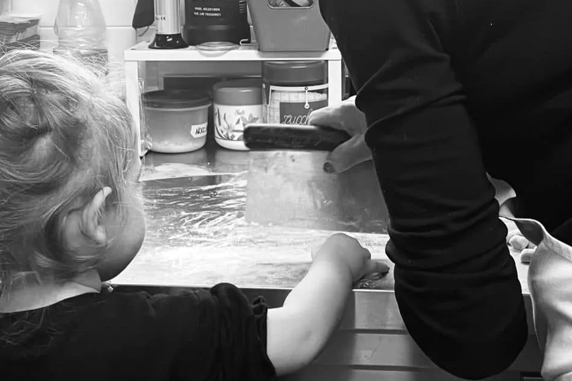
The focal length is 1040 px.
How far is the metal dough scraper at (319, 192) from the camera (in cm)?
131.0
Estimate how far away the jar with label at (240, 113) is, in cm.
184.1
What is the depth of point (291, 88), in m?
1.760
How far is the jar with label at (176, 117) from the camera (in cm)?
185.5
